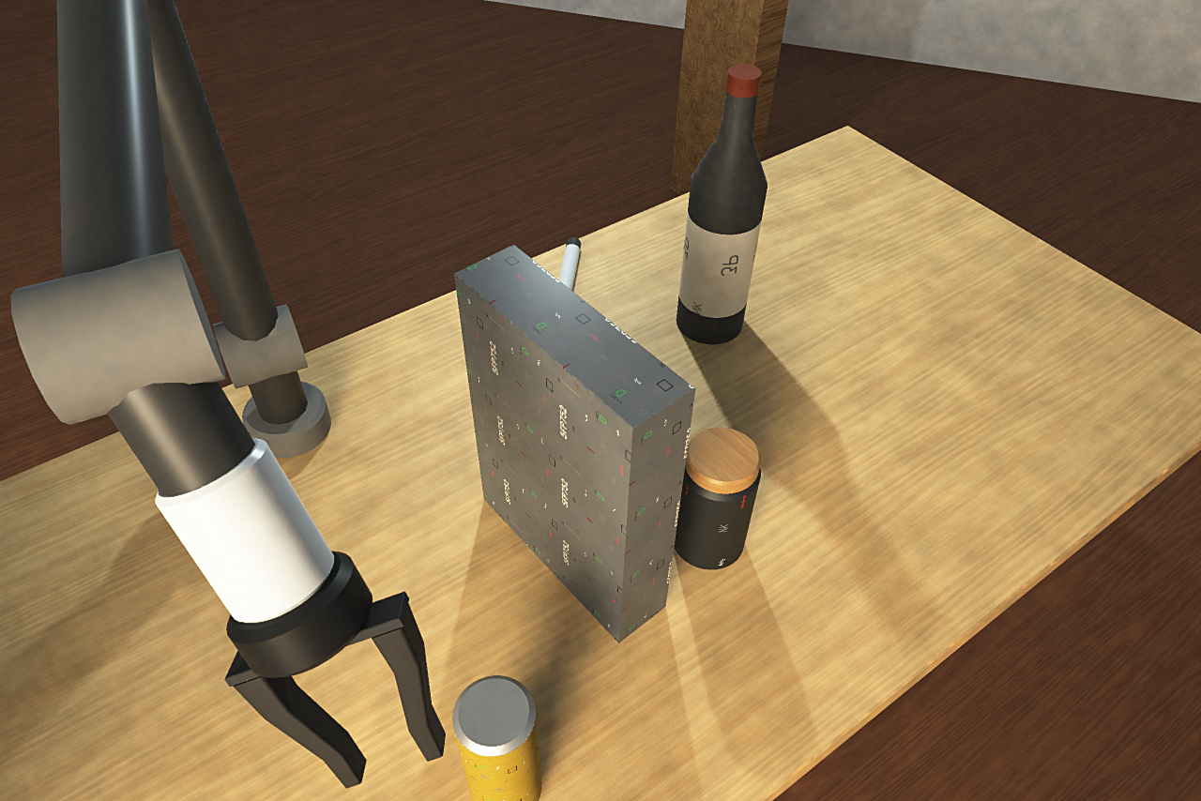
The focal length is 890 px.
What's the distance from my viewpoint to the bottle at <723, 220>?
About 0.874 meters from the camera.
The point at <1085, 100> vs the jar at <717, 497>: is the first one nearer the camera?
no
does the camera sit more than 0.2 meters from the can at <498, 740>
yes
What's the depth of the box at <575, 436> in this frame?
Around 0.616 meters.
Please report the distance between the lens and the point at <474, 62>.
Somewhere near 2.741 meters.
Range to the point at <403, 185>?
Depth: 2.286 meters.
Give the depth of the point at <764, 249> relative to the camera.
It's about 1.114 meters away.
